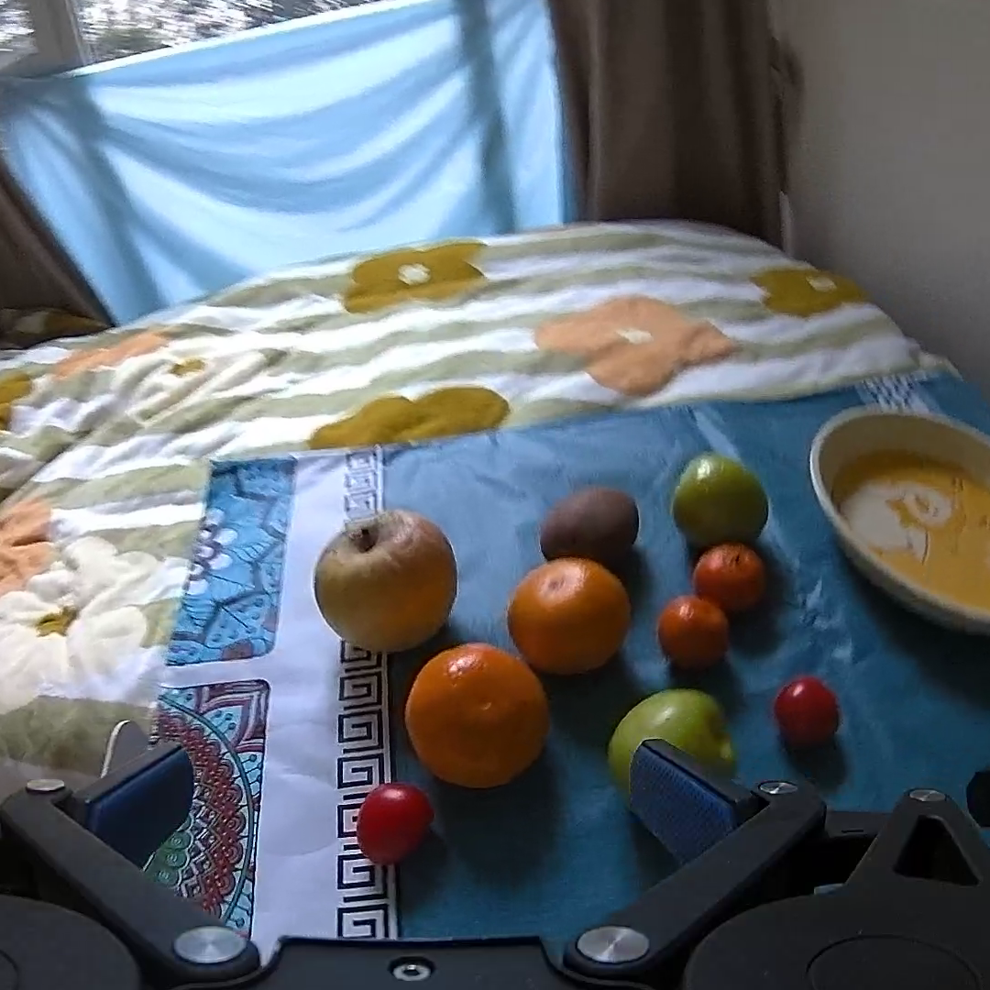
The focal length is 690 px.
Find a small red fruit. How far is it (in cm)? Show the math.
Location: (392, 820)
Edges: (363, 802), (421, 843)
Span in the image = √((421 - 363)² + (843 - 802)²) = 71 px
Physical span ≈ 3.0 cm
Depth = focal length × physical span / span in the image = 690 × 3.0 / 71 = 29.2 cm
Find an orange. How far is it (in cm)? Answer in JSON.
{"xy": [477, 715], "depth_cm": 27.6}
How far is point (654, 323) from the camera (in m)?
0.955
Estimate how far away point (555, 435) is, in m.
0.479
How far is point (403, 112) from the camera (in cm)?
132.9
